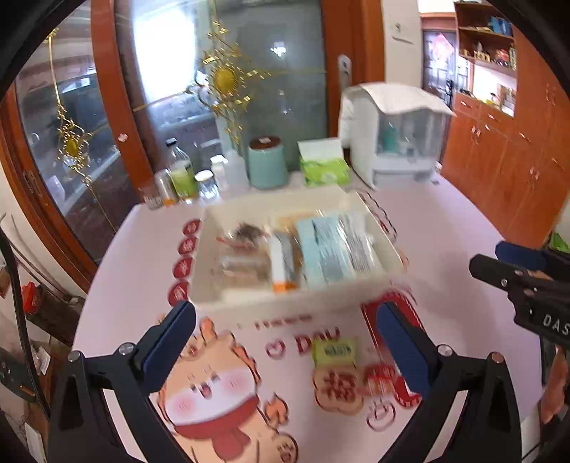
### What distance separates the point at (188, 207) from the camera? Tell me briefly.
0.605 m from the camera.

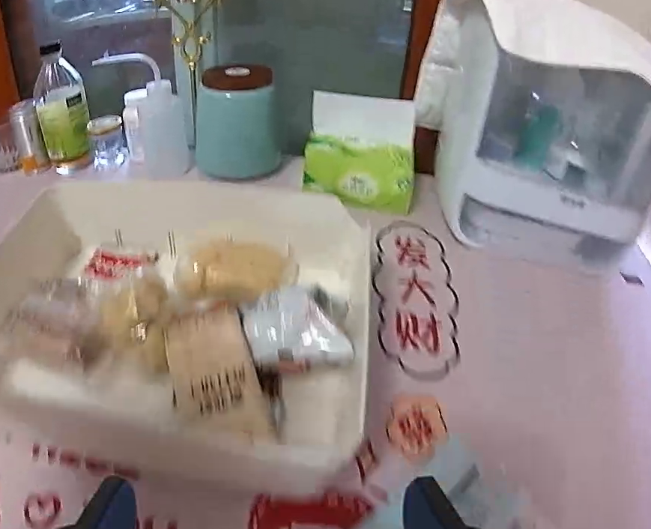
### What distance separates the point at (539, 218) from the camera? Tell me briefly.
0.464 m from the camera.

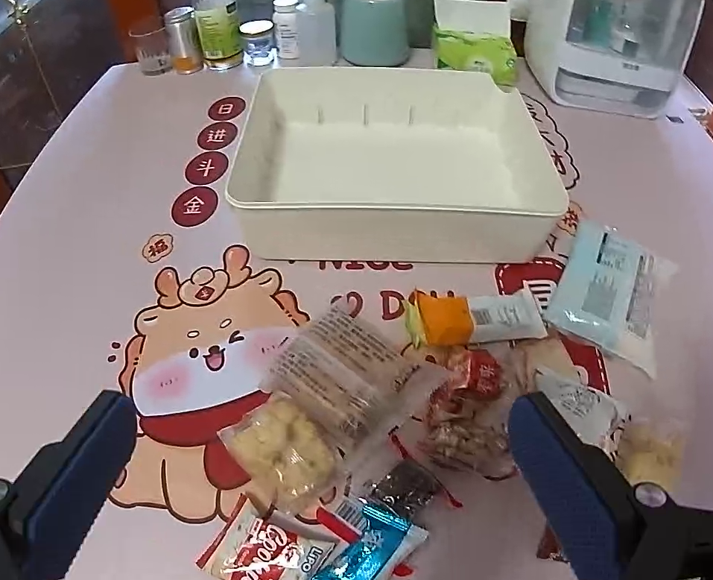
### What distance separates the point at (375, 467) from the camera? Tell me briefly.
0.340 m from the camera.

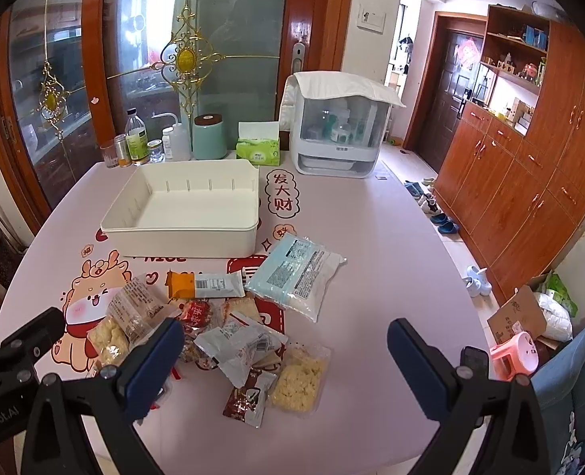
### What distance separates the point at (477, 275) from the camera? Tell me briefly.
1.381 m from the camera.

